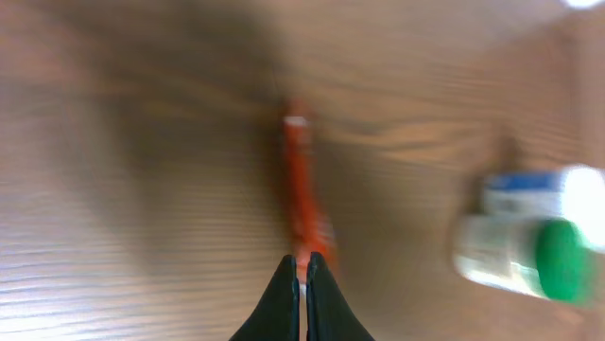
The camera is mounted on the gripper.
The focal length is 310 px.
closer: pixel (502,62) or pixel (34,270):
pixel (34,270)
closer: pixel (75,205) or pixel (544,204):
pixel (75,205)
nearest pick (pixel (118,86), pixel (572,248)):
pixel (118,86)
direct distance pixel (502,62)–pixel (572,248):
245 millimeters
